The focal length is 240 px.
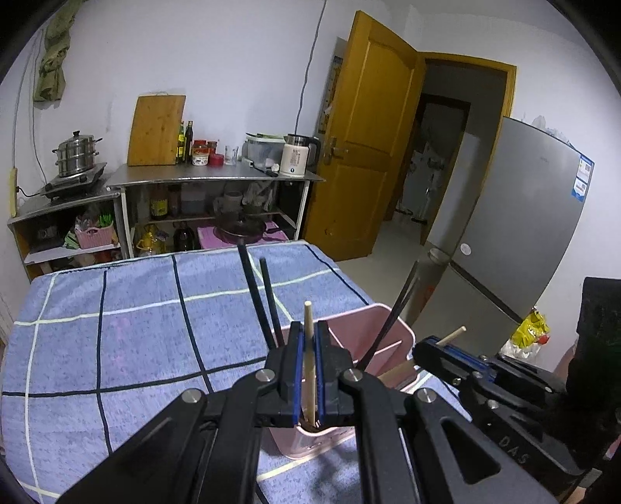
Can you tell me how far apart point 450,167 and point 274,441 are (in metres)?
3.11

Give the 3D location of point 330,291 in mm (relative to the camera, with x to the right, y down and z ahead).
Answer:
(47, 51, 484)

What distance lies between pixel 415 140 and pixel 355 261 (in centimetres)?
228.4

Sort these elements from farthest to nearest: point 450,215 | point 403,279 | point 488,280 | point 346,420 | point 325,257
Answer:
point 450,215, point 403,279, point 488,280, point 325,257, point 346,420

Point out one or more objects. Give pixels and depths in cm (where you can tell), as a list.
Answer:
- pink basket [361,333]: 27.2 cm
- upright wooden chopstick [308,312]
- grey fridge [523,240]
- blue checked cloth [136,330]: 29.6 cm

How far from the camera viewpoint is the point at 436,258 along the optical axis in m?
2.48

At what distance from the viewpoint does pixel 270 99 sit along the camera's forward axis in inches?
50.68

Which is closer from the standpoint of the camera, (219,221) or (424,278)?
(219,221)

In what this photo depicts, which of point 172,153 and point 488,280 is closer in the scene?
point 488,280

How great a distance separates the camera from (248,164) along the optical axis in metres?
1.36

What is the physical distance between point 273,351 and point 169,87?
1.58 metres

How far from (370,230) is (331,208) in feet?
1.84

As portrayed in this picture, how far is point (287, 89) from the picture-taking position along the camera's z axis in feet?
4.25

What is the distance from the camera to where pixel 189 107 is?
1071 millimetres

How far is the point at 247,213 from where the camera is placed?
1490 mm

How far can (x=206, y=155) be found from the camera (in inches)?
46.56

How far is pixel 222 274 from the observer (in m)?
0.46

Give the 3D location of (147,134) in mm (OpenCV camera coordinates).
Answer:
(-915, -757, 988)
